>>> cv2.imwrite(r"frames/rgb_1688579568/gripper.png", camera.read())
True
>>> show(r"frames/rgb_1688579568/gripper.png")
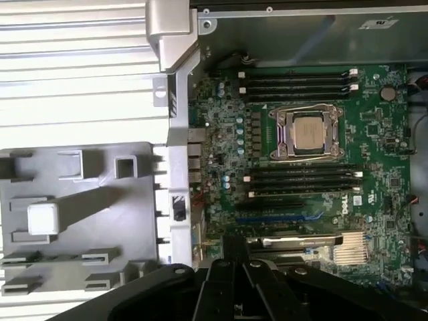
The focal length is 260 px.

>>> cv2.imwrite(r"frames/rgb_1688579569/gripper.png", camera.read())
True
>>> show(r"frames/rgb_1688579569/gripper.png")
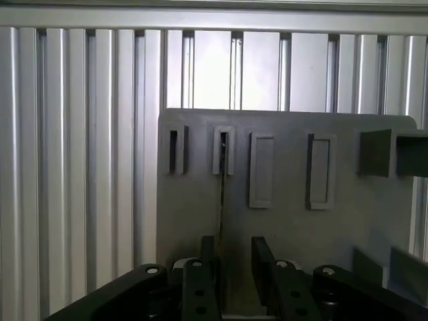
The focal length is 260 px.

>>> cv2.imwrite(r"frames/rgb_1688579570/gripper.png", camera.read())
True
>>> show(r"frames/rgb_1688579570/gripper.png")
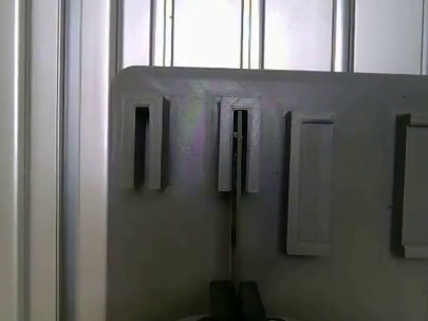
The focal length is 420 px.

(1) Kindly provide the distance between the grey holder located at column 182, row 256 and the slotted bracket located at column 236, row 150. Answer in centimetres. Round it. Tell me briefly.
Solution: My estimate is 5 cm.
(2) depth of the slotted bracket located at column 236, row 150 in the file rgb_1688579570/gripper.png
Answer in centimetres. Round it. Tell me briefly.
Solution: Roughly 16 cm from the viewpoint.
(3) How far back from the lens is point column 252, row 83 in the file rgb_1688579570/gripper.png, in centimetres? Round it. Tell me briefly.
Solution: About 17 cm from the camera.
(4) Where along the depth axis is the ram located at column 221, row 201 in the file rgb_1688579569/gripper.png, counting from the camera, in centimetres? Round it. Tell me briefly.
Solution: Around 21 cm.
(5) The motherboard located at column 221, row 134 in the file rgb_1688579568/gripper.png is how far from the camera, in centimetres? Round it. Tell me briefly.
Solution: 36 cm from the camera.
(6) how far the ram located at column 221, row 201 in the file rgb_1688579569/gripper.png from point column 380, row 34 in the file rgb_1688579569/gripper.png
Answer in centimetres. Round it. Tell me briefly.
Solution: About 19 cm, straight-line.
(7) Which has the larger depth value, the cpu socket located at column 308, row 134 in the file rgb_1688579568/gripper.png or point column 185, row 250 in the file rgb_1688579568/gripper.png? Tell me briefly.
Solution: The cpu socket located at column 308, row 134 in the file rgb_1688579568/gripper.png.
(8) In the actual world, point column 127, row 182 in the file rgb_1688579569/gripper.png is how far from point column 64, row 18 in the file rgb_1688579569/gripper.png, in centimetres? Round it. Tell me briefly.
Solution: Around 14 cm.
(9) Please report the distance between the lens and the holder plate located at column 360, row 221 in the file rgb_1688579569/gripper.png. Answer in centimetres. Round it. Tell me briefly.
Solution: It's roughly 21 cm from the lens.
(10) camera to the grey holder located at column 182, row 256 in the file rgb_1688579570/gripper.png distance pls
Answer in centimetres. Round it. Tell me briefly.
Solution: Roughly 17 cm.
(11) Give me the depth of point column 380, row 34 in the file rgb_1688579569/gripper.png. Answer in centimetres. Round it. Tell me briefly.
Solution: Point column 380, row 34 in the file rgb_1688579569/gripper.png sits about 21 cm away.
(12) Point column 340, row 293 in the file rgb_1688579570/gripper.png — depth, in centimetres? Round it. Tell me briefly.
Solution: It's roughly 18 cm from the lens.
